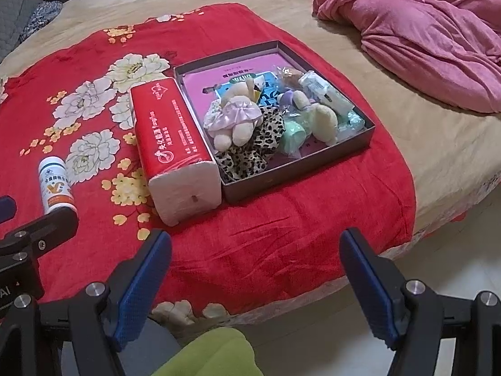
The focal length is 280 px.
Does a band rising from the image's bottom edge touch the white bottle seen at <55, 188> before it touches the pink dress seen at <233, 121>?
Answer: yes
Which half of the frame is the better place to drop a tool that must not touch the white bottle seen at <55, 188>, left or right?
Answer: right
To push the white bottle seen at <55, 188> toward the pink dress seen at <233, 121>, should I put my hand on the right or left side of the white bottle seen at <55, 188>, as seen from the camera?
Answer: left
